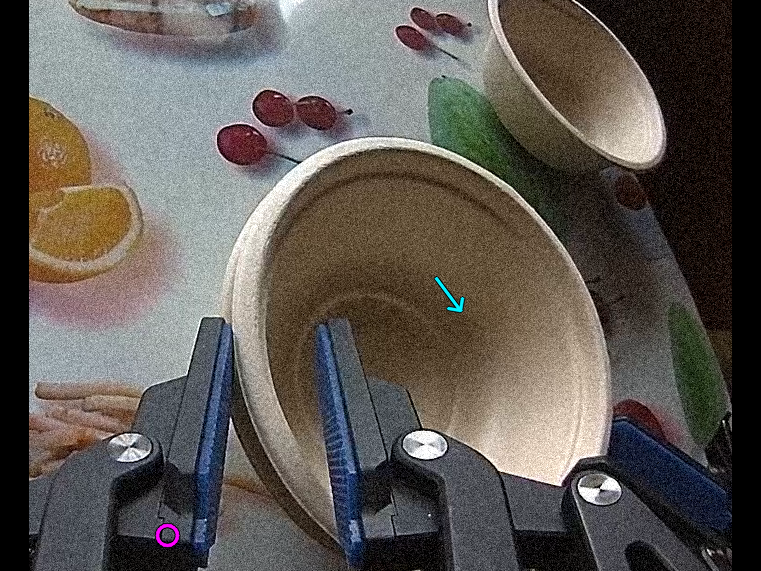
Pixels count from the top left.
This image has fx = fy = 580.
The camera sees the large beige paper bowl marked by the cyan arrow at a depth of 8.1 inches.
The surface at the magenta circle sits 2.8 inches from the camera.
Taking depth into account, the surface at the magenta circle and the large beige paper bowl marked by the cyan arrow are 5.9 inches apart.
